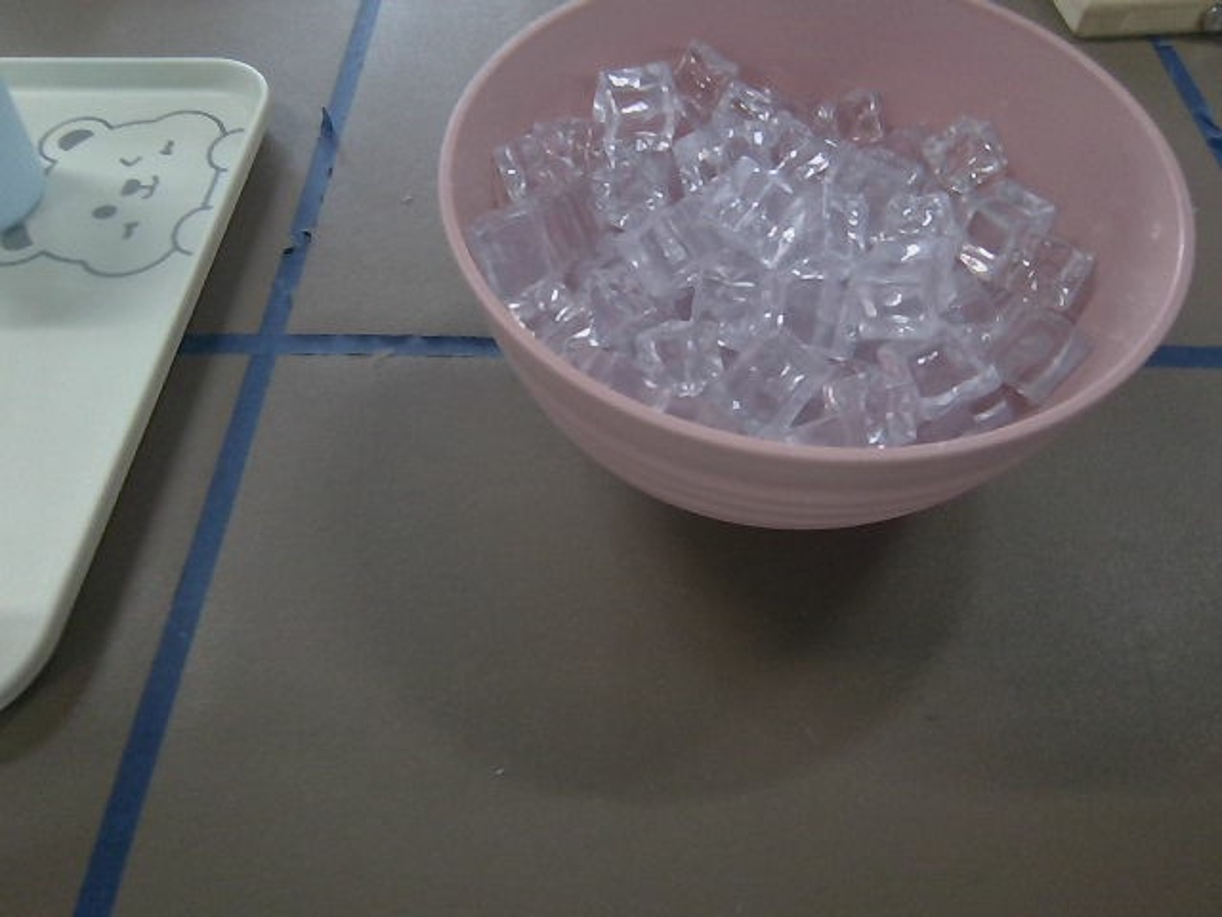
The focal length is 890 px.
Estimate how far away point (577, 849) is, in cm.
23.4
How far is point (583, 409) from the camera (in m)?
0.207
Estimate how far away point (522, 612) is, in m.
0.270
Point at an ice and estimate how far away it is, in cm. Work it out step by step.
Location: (634, 96)
Edge pixels: (592, 109), (678, 105)
Span in the image = √((678 - 592)² + (109 - 105)²) = 86 px
Real span ≈ 2.9 cm
Depth = focal length · real span / span in the image = 890 · 2.9 / 86 = 30.0 cm
